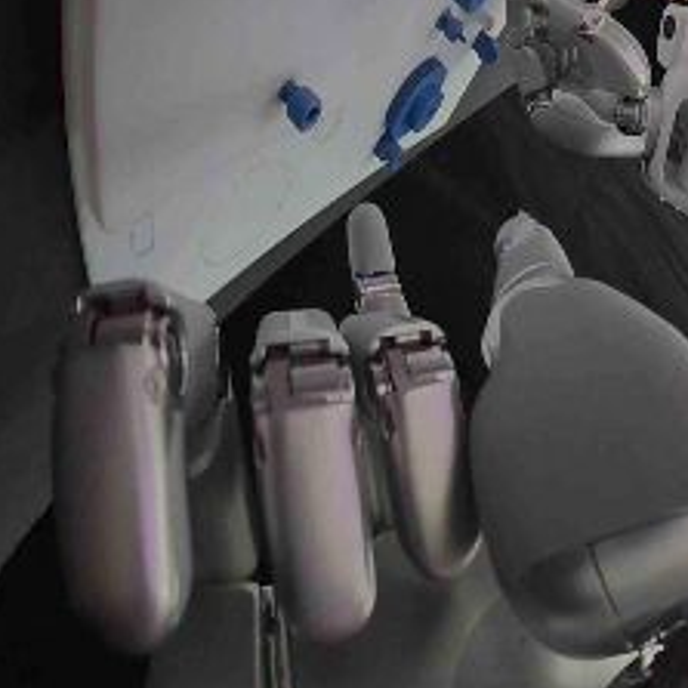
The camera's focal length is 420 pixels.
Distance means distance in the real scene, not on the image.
point (334, 189)–point (149, 4) distance = 240 mm.
farthest of point (217, 300) and point (451, 29) = Point (217, 300).
depth of point (334, 189) = 318 mm.
nearest pick (point (149, 4), point (273, 26)) = Point (149, 4).
measured depth of point (195, 87) = 118 mm.
point (377, 97) depth = 260 mm.
Euclidean distance point (377, 97) to point (273, 26) = 153 mm.
